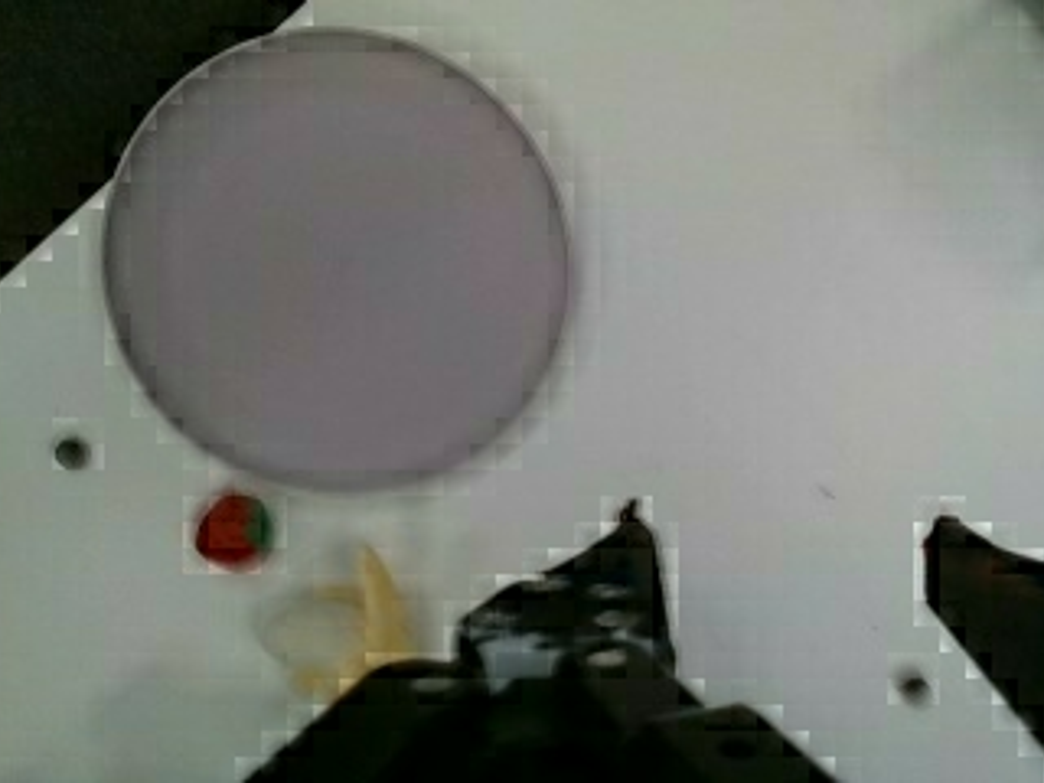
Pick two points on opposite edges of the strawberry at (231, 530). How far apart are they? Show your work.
True size ≈ 4.0 cm
Edges: (194, 530), (272, 530)
Size in pixels = 272 - 194 = 78 px
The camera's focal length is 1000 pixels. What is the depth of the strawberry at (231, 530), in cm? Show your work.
Distance from the camera = focal length · true size / size in pixels = 1000 · 4.0 / 78 = 51.3 cm
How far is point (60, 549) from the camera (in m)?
0.525
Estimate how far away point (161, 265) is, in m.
0.510
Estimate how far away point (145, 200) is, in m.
0.509
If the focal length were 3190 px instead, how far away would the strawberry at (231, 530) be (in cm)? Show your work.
Distance from the camera = focal length · true size / size in pixels = 3190 · 4.0 / 78 = 163.6 cm
